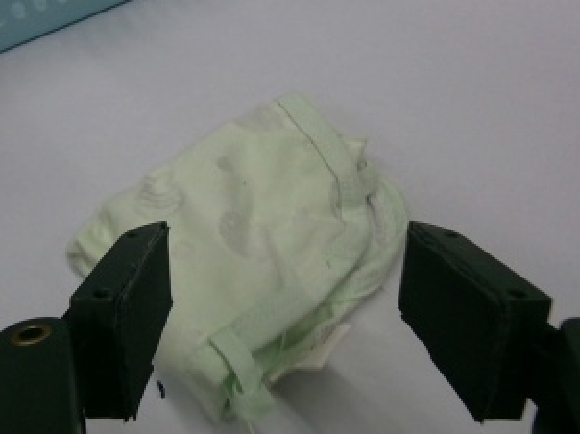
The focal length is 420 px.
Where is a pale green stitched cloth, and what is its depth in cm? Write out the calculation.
Location: (281, 210)
Opposite edges: (179, 155), (331, 341)
Span in pixels = √((331 - 179)² + (341 - 155)²) = 240 px
Real span ≈ 10.0 cm
Distance from the camera = focal length · real span / span in pixels = 420 · 10.0 / 240 = 17.5 cm
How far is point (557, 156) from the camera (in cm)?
20.5
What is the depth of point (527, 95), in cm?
23.4
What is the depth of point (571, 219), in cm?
18.2
